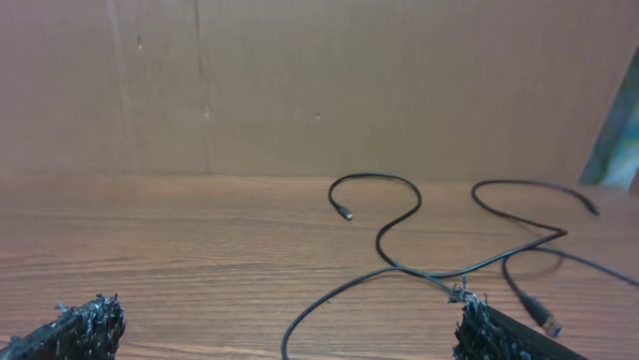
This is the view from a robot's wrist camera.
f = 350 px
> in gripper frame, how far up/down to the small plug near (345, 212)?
Down 17.0 centimetres
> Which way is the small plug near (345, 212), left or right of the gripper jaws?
Right
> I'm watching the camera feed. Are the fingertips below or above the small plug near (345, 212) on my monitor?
Below
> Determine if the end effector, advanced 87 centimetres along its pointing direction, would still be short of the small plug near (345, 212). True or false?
False
